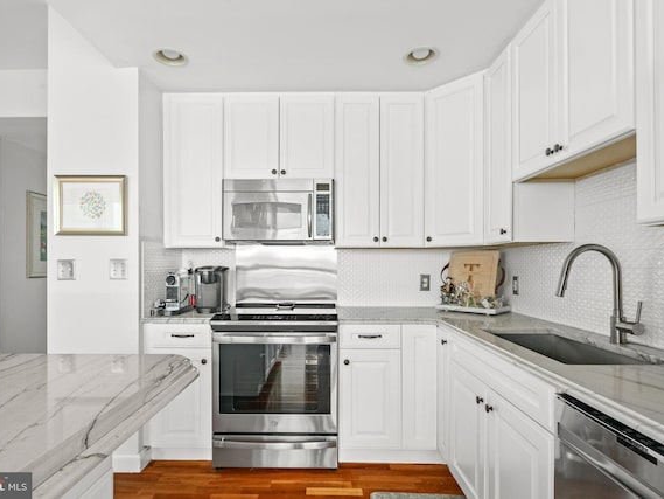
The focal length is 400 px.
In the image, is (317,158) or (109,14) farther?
(317,158)

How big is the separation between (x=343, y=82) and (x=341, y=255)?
3.98ft

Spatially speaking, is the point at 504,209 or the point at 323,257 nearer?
the point at 504,209

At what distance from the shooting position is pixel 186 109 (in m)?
2.77

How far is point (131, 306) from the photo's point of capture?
242 cm

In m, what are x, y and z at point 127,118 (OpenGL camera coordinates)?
(-1.25, 0.80, -2.43)

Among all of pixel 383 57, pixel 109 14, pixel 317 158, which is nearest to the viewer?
pixel 109 14

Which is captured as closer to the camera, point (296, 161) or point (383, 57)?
point (383, 57)

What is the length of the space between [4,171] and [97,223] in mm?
2142

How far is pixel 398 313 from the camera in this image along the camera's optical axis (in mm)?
2642

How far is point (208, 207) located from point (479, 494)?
227 cm

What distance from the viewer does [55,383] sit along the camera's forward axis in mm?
868

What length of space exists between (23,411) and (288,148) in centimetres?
229

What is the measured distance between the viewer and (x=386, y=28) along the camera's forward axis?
6.73 ft

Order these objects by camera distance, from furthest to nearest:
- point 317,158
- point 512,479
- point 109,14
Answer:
point 317,158 > point 109,14 > point 512,479

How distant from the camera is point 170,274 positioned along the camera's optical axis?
8.76ft

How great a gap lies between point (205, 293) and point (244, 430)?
2.96ft

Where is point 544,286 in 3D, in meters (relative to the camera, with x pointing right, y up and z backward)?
(1.21, -0.21, -2.31)

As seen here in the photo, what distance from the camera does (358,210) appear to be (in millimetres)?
2768

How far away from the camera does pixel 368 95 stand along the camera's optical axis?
9.10 feet

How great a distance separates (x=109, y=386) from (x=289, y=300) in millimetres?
2183

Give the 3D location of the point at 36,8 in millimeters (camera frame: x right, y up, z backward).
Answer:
(-1667, 1357, -2233)

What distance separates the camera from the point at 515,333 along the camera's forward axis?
2013 mm
